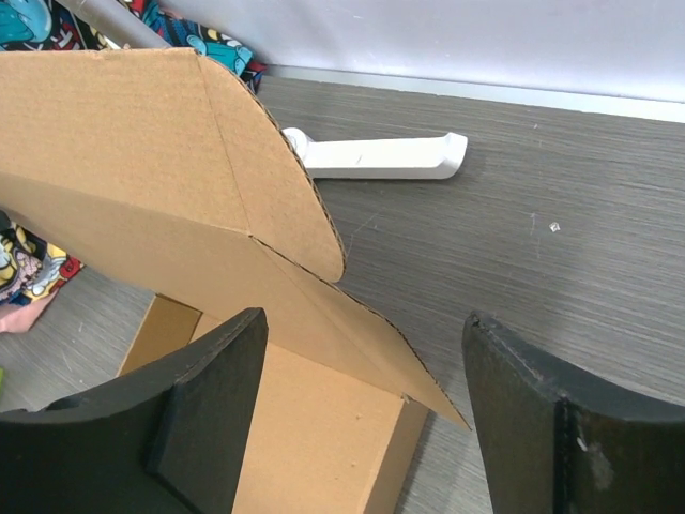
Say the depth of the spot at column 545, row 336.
Somewhere near 12.7 inches.
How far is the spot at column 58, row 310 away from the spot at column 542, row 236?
Best guess: 22.5 inches.
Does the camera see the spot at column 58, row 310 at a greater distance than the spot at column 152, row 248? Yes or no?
yes
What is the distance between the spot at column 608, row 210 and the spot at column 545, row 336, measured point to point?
It comes to 4.2 inches.
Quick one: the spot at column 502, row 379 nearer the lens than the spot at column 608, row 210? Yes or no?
yes
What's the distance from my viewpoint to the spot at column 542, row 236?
Somewhere near 13.8 inches.
